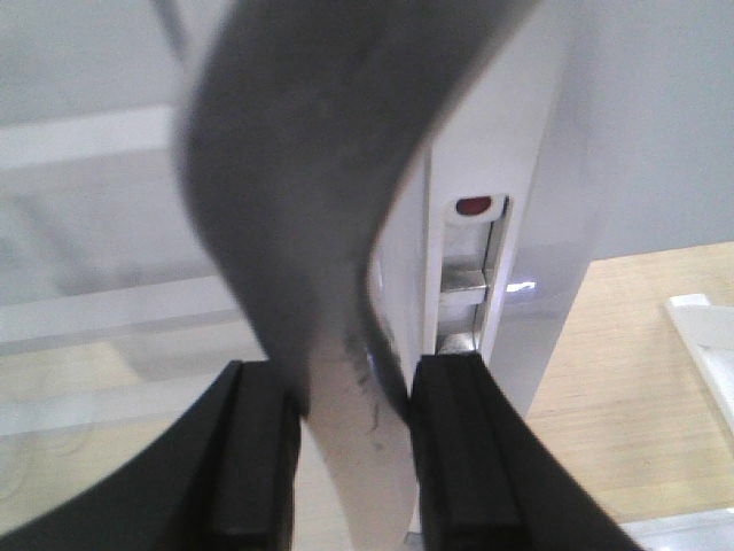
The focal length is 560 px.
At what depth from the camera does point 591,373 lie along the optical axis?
111.9cm

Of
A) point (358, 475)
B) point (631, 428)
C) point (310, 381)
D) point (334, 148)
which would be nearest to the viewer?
point (334, 148)

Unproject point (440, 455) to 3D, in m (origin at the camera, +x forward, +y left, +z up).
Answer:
(0.085, -0.012, -0.030)

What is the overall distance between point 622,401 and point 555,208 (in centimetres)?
104.3

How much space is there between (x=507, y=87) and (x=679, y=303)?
123.1cm

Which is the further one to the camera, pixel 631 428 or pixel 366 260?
pixel 631 428

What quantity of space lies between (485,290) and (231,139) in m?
0.163

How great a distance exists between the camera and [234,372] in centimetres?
10.3

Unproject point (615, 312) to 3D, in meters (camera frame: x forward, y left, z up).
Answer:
(1.197, -0.539, -0.121)

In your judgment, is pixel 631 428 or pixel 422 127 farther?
pixel 631 428

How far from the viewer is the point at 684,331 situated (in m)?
1.051

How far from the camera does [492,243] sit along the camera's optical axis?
0.187m

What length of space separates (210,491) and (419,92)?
2.39 inches

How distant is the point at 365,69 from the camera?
2.41 inches

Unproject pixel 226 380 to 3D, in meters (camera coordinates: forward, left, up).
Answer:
(0.101, 0.023, -0.022)

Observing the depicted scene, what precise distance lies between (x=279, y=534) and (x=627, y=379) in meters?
1.170

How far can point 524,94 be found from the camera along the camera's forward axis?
135 millimetres

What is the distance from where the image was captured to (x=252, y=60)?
0.209 ft

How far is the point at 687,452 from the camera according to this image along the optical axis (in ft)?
3.305

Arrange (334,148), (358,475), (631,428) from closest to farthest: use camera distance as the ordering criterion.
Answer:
1. (334,148)
2. (358,475)
3. (631,428)

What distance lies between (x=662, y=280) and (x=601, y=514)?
132.0cm

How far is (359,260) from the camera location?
0.077m

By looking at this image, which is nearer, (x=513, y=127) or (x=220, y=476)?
(x=220, y=476)
